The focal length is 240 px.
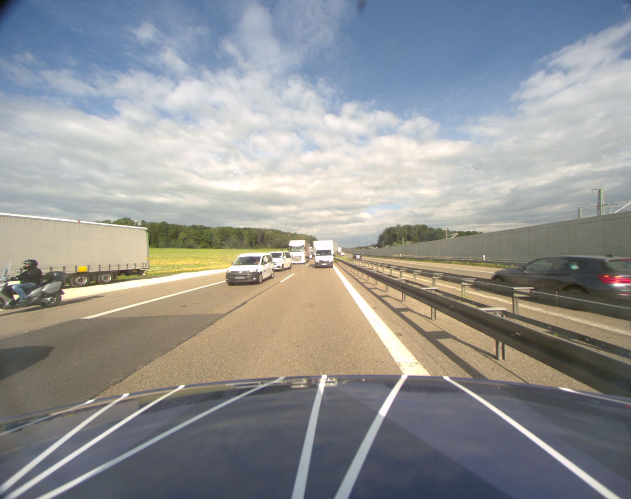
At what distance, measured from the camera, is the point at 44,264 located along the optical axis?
13.5 m

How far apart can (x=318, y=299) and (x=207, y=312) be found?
3630mm

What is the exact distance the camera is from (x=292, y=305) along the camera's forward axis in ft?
25.7

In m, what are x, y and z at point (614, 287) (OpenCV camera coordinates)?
(6.82, 0.87, 5.10)

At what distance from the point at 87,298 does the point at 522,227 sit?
4087 cm

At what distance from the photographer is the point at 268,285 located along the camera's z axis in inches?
523

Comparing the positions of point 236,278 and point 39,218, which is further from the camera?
point 39,218

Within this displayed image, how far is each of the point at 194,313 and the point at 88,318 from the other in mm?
2988

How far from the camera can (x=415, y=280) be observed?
13.9m

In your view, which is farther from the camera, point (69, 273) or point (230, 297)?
point (69, 273)

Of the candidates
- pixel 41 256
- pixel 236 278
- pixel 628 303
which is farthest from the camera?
pixel 41 256

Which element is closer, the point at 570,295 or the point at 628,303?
the point at 628,303

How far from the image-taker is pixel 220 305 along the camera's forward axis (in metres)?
8.45

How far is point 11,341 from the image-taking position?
5371 millimetres

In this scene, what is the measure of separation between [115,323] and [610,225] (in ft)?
112

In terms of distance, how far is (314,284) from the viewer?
12.7 metres

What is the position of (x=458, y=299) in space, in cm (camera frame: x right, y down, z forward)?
(443, 153, 711)

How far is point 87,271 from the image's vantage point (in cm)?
1528

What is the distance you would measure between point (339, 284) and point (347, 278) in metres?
2.61

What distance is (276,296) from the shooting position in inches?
382

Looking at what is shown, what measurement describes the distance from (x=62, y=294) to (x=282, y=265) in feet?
50.0

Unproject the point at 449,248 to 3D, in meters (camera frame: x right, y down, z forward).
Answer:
(26.21, -0.13, 45.36)

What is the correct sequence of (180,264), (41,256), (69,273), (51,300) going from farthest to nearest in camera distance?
(180,264)
(69,273)
(41,256)
(51,300)
